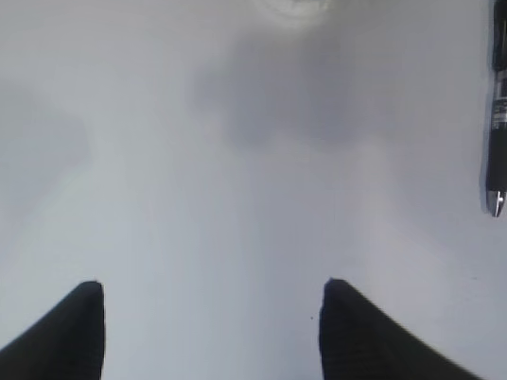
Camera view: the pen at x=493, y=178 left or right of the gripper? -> I'd say right.
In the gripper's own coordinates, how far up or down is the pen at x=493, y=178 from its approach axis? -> The gripper should go 2.4 cm down.
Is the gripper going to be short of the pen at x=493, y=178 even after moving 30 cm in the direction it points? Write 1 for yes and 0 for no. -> 0
